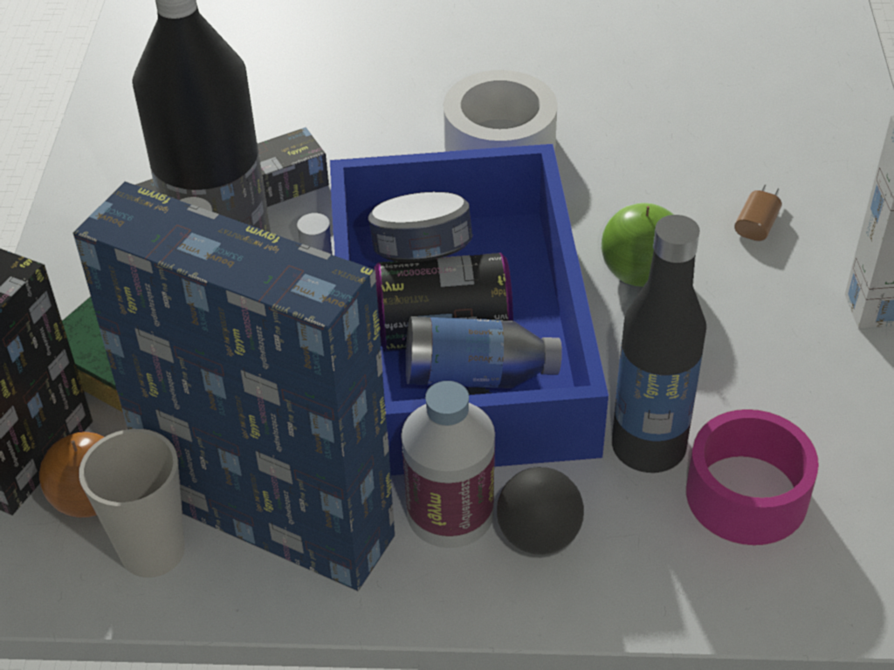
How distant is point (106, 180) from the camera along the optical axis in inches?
54.38

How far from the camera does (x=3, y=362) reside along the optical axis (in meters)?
1.036

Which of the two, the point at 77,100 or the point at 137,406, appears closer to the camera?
the point at 137,406

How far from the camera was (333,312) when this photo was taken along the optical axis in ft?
2.823

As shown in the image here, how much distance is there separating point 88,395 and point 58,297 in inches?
4.92

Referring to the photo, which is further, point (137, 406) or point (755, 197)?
point (755, 197)

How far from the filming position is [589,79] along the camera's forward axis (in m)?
1.476

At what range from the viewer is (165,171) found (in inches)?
44.41

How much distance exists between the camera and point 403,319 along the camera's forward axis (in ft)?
3.833

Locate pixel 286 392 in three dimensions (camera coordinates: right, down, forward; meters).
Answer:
(-0.102, 0.037, 0.921)

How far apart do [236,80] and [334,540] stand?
0.355 m

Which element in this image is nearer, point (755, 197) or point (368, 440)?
point (368, 440)

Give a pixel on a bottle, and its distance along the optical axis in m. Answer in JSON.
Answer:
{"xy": [449, 468], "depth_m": 1.014}

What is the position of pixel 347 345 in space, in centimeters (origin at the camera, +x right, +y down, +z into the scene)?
(-6.1, 0.6, 88.7)

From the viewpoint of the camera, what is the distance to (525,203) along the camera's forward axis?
132.3 centimetres

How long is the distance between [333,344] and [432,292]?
1.016ft

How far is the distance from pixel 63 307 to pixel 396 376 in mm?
308

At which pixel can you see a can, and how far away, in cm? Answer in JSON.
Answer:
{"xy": [421, 227], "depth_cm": 117.2}

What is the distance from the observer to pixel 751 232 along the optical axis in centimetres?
130.1
